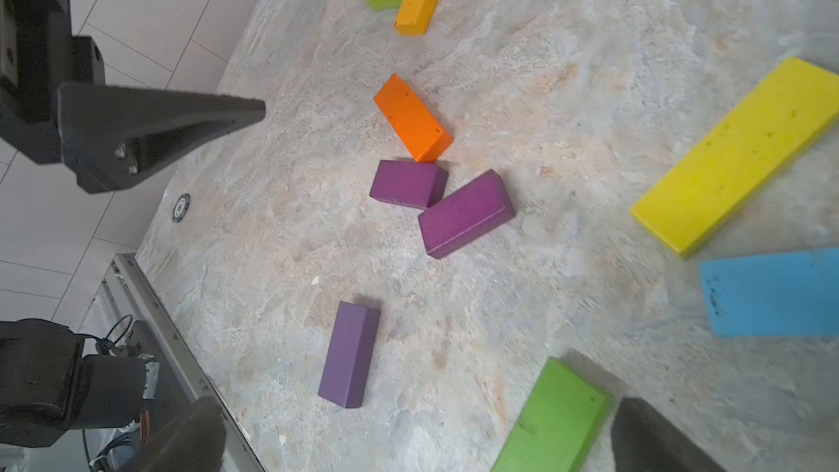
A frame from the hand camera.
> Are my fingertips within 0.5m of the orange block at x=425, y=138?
Yes.
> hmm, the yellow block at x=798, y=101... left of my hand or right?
right
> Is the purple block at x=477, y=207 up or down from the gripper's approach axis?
down
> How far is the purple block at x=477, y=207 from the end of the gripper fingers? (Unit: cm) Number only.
16
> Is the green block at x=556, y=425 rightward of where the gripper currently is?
Yes.
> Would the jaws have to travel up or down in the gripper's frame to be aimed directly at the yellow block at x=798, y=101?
up
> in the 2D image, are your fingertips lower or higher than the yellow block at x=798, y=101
Lower.
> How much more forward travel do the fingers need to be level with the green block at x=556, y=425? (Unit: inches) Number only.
2
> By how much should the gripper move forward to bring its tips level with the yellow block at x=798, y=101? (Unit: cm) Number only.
10
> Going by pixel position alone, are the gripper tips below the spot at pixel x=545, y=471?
No.
